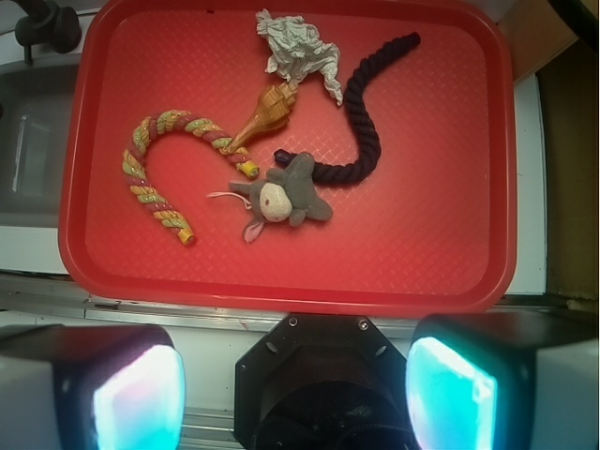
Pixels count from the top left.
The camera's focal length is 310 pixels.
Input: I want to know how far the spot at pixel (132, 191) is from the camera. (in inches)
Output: 10.5
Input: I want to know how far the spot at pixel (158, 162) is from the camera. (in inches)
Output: 10.8
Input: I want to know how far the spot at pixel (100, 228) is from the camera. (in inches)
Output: 10.7
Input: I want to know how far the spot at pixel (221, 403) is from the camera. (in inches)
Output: 10.7
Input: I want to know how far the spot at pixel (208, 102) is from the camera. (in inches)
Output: 10.9
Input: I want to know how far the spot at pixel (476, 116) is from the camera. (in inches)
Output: 10.9
